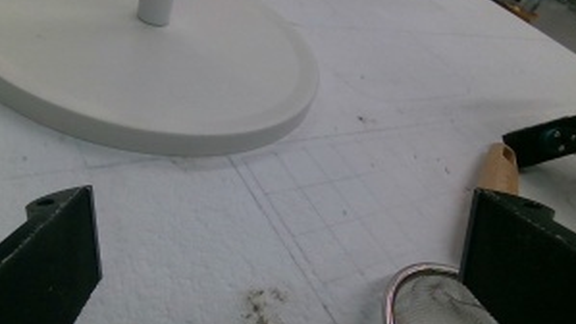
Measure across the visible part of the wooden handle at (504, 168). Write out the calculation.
Actual size ≈ 2.1 cm
Edges: (484, 164), (518, 171)
Apparent size = √((518 - 484)² + (171 - 164)²) = 35 px
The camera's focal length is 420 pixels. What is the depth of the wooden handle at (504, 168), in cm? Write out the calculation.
Distance = focal length × actual size / apparent size = 420 × 2.1 / 35 = 25.2 cm
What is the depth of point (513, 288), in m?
0.080
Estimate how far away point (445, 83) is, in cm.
34.6
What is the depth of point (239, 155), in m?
0.203
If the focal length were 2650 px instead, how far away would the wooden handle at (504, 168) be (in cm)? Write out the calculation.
Distance = focal length × actual size / apparent size = 2650 × 2.1 / 35 = 159.0 cm
